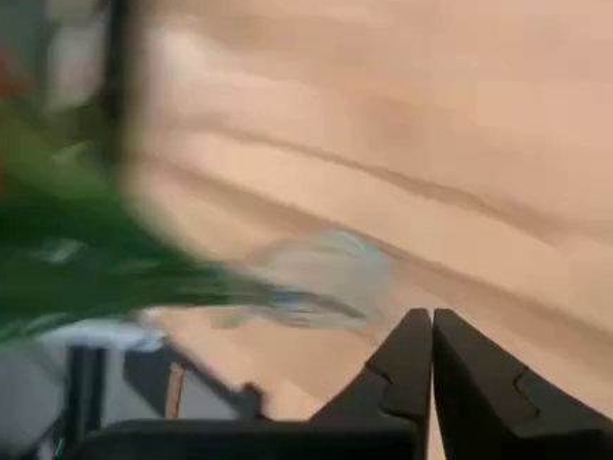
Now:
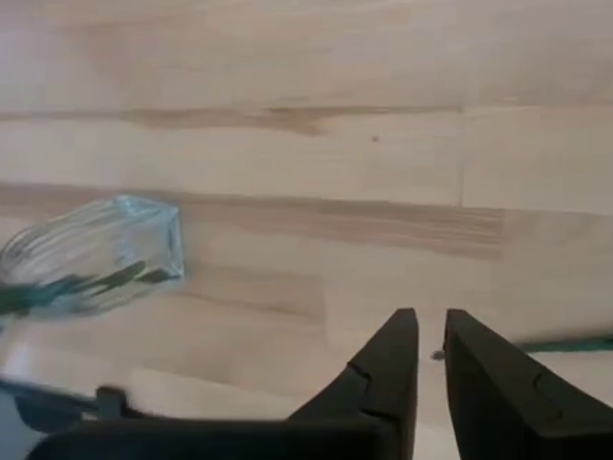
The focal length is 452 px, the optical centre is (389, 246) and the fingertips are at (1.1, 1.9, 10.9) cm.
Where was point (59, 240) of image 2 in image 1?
[298, 255]
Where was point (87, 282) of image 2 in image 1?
[310, 299]
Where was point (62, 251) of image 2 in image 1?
[295, 264]
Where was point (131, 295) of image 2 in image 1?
[325, 321]
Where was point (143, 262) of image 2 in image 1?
[346, 296]
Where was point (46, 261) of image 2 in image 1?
[282, 267]
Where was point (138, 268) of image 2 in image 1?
[342, 299]
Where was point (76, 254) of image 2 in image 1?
[304, 270]
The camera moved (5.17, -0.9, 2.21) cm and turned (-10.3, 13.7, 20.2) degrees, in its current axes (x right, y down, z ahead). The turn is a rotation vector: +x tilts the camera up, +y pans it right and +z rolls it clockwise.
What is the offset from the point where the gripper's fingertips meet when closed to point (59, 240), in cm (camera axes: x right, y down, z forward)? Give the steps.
In image 1: (298, 255)
Lens distortion: small
Without the rotation = (298, 255) rotated by (10.3, -13.7, -20.2) degrees = (173, 226)
Shift in x = 173 - 59 = 114 px
Pixels from centre = 173 - 389 = -216 px
Depth = (focal length * move right - pixels from centre * move ahead) / shift = (452 * 5.17 - (-216) * 2.21) / 114 = (2336.84 - (-477.36)) / 114 = 2814.2 / 114 = 24.7 cm
Right of the camera: about -18.2 cm
Down from the camera: about -0.3 cm
Offset = (right, down, depth) - fingertips = (-18.2, -0.3, 24.7) - (1.1, 1.9, 10.9) = (-19.3, -2.2, 13.8) cm
Between the fingers? no
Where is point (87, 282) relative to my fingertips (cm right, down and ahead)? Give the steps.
In image 1: (310, 299)
Lens distortion: small
Without the rotation = (310, 299) rotated by (10.3, -13.7, -20.2) degrees = (206, 265)
Shift in x = 206 - 87 = 119 px
Pixels from centre = 206 - 389 = -183 px
Depth = (focal length * move right - pixels from centre * move ahead) / shift = (452 * 5.17 - (-183) * 2.21) / 119 = (2336.84 - (-404.43)) / 119 = 2741.27 / 119 = 23.0 cm
Right of the camera = (x - centre x) * depth / focal length = (87 - 389) * 23.0 / 452 = -15.4 cm
Down from the camera = (y - centre y) * depth / focal length = (282 - 246) * 23.0 / 452 = 1.8 cm
Offset = (right, down, depth) - fingertips = (-15.4, 1.8, 23.0) - (1.1, 1.9, 10.9) = (-16.5, -0.1, 12.1) cm
Between the fingers? no
